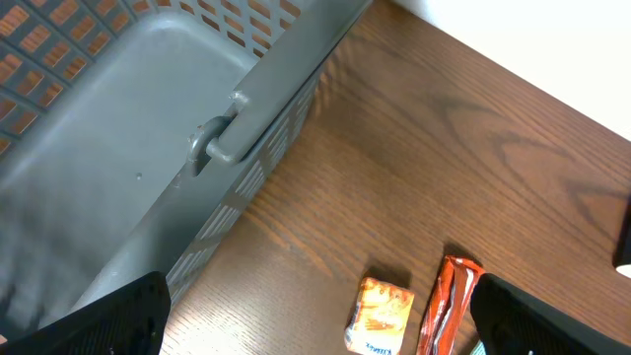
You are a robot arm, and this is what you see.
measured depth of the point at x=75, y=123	32.3 cm
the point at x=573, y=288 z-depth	37.2 cm
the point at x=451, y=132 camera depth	40.2 cm
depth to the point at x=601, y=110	40.0 cm
